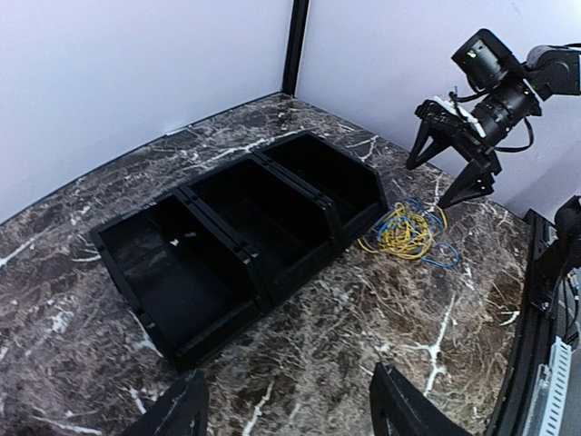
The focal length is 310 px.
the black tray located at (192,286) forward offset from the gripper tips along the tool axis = 230mm
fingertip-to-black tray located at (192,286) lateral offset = left: 111mm
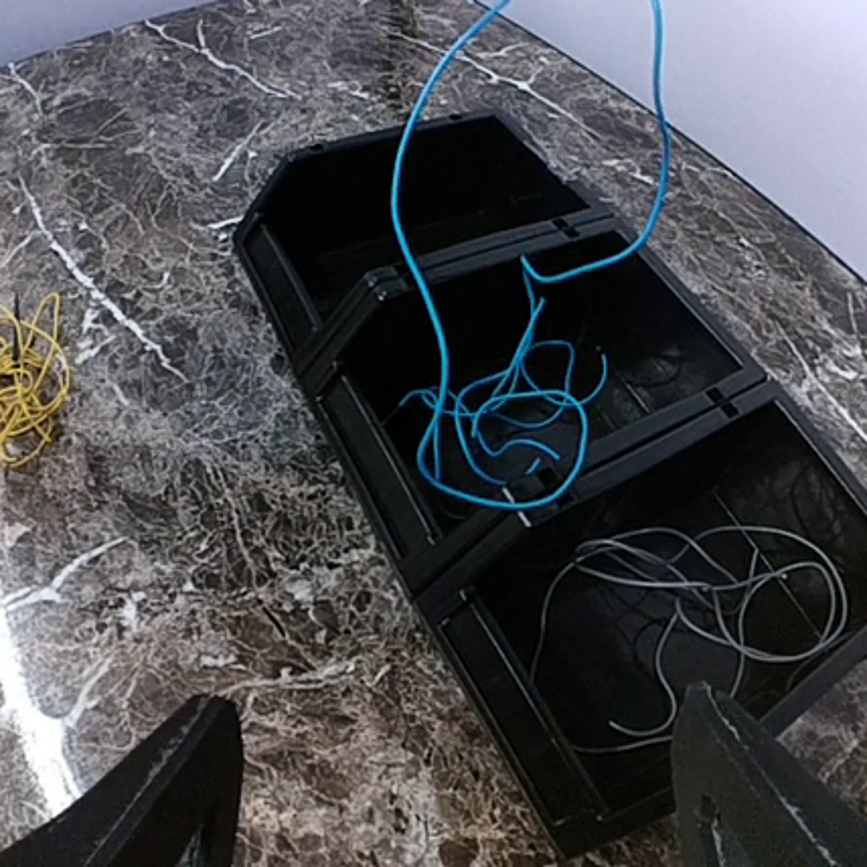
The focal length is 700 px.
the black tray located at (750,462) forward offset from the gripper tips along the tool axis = 200mm
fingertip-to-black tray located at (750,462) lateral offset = right: 139mm
